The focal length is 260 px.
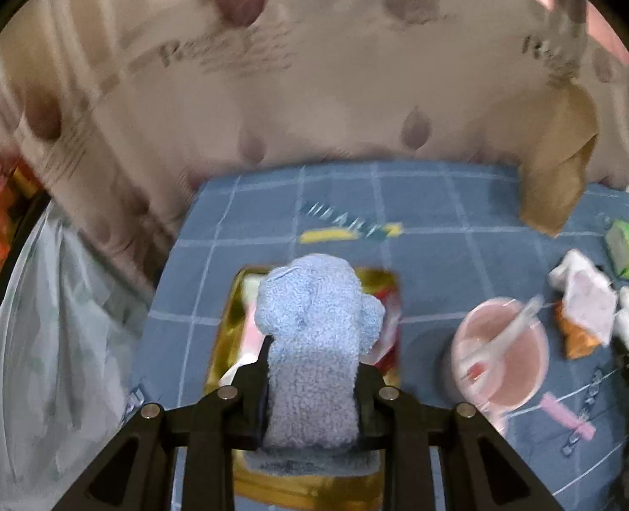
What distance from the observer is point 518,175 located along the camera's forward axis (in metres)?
0.373

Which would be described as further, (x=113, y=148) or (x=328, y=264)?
(x=113, y=148)

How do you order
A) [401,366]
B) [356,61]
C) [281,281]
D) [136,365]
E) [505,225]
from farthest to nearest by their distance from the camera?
[505,225]
[356,61]
[136,365]
[401,366]
[281,281]

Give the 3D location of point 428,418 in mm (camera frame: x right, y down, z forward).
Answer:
(37, 51, 65)

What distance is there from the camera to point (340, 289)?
0.116 m

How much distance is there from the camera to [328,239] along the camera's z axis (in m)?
0.349

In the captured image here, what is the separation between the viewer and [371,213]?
1.190 feet

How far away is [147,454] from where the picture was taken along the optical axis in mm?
41

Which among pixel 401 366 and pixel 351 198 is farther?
pixel 351 198

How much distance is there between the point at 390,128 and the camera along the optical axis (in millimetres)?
382

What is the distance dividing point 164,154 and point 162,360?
0.368 metres

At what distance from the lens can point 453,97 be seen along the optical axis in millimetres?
315

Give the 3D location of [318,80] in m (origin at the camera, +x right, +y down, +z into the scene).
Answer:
(0.007, -0.256, 0.317)

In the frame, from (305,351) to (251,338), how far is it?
0.164 meters

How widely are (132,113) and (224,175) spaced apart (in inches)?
8.81

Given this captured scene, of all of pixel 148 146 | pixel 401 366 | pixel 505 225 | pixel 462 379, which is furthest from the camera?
pixel 148 146

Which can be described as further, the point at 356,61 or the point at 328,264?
the point at 356,61

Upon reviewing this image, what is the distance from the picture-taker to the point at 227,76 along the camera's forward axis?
0.992 ft

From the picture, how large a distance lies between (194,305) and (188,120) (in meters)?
0.311

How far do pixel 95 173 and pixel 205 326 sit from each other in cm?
42.0

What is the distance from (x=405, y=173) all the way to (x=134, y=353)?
2.554 feet

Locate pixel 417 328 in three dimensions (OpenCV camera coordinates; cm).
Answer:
(11.3, 7.8, 25.9)

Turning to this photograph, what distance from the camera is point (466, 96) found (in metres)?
0.307
